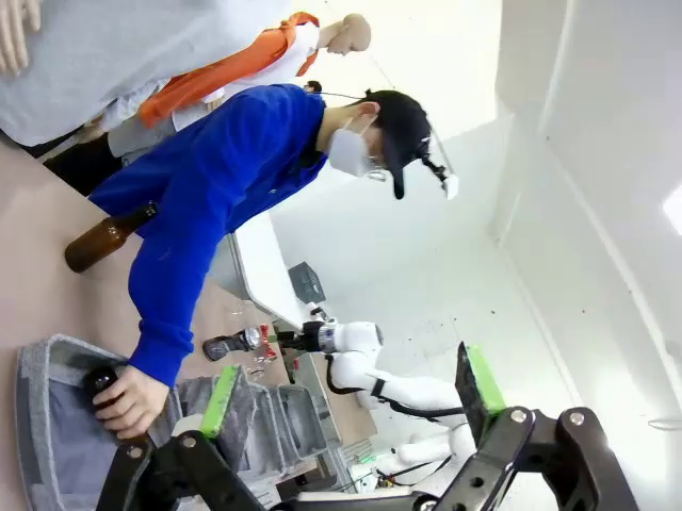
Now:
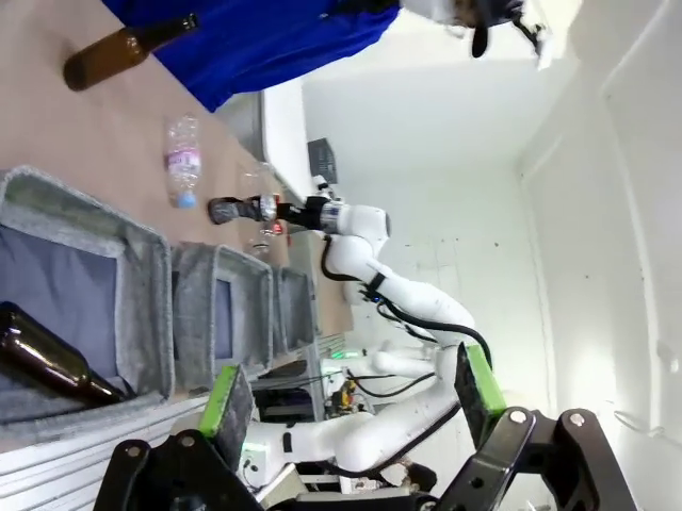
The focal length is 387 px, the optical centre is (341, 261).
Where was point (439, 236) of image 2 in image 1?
[437, 322]
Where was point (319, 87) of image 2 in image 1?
[288, 217]
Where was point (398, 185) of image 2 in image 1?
[385, 286]
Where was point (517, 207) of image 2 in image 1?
[501, 271]
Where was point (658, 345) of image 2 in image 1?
[665, 345]
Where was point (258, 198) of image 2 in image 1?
[243, 332]
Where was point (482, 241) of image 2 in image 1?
[478, 313]
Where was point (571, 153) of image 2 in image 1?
[531, 204]
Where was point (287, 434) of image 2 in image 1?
out of view
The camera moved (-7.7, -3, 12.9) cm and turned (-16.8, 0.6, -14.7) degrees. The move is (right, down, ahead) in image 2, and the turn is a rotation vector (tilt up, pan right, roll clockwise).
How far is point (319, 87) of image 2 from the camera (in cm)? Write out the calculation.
Match in image 1: (288, 217)
Lens distortion: too large to triangulate
Depth ≈ 222.3 cm
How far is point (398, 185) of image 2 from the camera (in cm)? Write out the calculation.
Match in image 1: (385, 286)
Lens distortion: small
Without the rotation = (385, 286) rotated by (16.8, -0.6, 14.7) degrees = (389, 182)
Parallax in x = 389 - 398 = -9 px, too small to triangulate
Depth ≈ 366.5 cm
